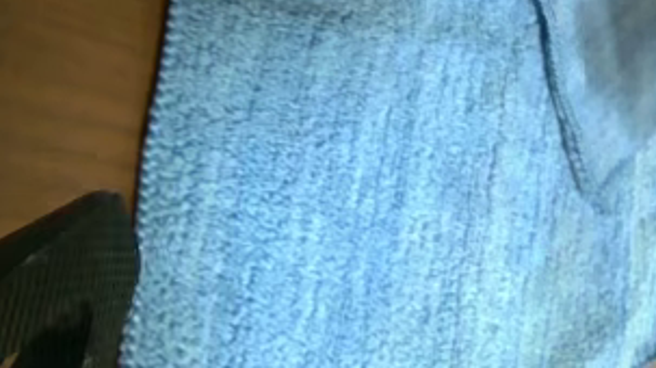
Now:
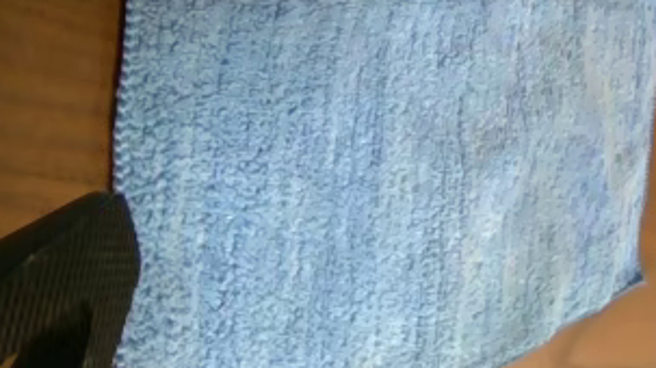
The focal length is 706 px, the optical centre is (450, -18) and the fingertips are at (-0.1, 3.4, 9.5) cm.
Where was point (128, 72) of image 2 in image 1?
[163, 90]
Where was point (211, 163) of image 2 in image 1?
[235, 190]
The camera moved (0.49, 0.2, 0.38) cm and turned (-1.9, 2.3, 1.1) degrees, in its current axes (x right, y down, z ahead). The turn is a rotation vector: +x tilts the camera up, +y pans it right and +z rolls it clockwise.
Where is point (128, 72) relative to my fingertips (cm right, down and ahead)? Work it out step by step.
In image 1: (163, 90)
Lens distortion: small
Corrected for the turn = (163, 90) rotated by (1.9, -2.3, -1.1) degrees = (133, 74)
Parallax in x = 133 − 128 = 5 px, too small to triangulate
Estimated depth ≈ 16.8 cm
Right of the camera = (x − centre x) × depth / focal length = (128 − 450) × 16.8 / 706 = -7.7 cm
Down from the camera = (y − centre y) × depth / focal length = (72 − (-18)) × 16.8 / 706 = 2.1 cm
From the fingertips = (right, down, depth) − fingertips = (-7.7, 2.1, 16.8) − (-0.1, 3.4, 9.5) = (-7.6, -1.3, 7.3) cm
Between the fingers? no
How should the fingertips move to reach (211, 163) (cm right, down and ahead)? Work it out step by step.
In image 1: (235, 190)
Lens distortion: small
Corrected for the turn = (235, 190) rotated by (1.9, -2.3, -1.1) degrees = (210, 172)
Parallax in y = 172 − 163 = 9 px, too small to triangulate
Estimated depth ≈ 18.7 cm
Right of the camera = (x − centre x) × depth / focal length = (211 − 450) × 18.7 / 706 = -6.3 cm
Down from the camera = (y − centre y) × depth / focal length = (163 − (-18)) × 18.7 / 706 = 4.8 cm
From the fingertips = (right, down, depth) − fingertips = (-6.3, 4.8, 18.7) − (-0.1, 3.4, 9.5) = (-6.2, 1.4, 9.2) cm
Between the fingers? no
